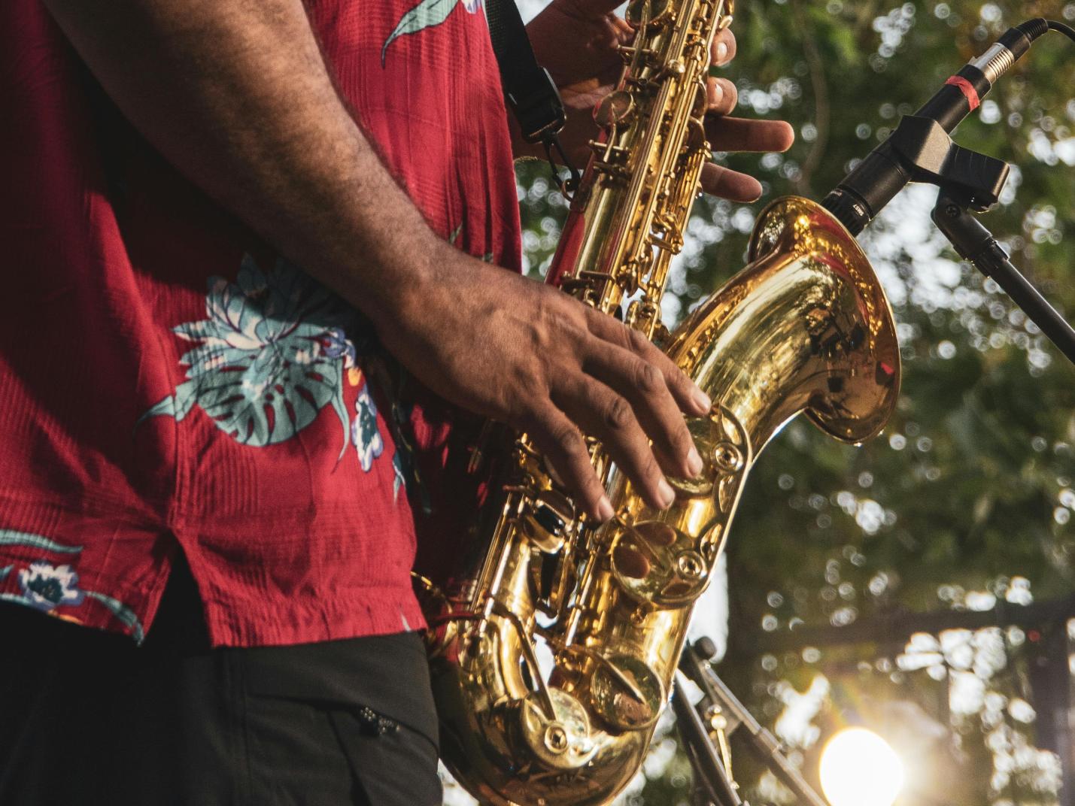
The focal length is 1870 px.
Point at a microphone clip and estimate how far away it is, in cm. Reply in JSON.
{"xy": [948, 163], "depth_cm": 112.6}
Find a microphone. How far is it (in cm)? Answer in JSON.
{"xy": [935, 110], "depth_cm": 113.2}
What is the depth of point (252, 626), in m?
0.799
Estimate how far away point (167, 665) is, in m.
0.796
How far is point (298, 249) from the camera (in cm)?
83.4
